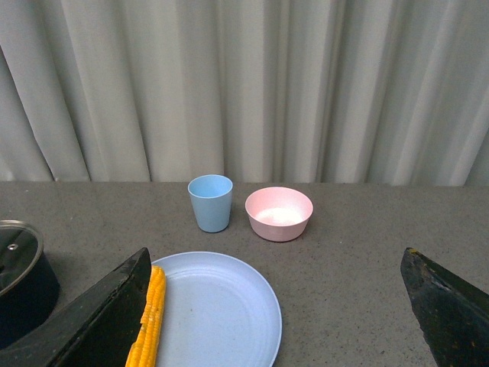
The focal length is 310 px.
### Could you work out how far sideways the hand needs to shift to line up with the corn?
left: 115 mm

### how far is the plate near (x=223, y=316) off the gripper line vertically in the hand cam
down: 272 mm

### By how much should the gripper move forward to bring its tips level with the corn?
107 mm

### How far ahead, along the approach direction, is the plate near (x=223, y=316) from the gripper fingers?
180 mm

### Could you work out how far sideways the hand needs to shift to line up with the plate near (x=223, y=316)?
left: 36 mm

